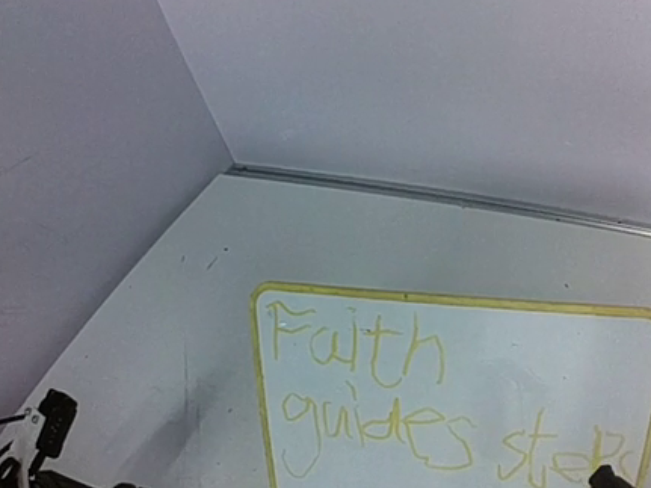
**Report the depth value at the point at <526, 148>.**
About 0.606 meters.

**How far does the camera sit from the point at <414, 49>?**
Somewhere near 0.595 meters.

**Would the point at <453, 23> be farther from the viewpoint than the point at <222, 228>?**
no

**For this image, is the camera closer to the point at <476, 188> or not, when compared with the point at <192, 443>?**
no

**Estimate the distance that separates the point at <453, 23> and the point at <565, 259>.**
Estimated: 0.300 meters.

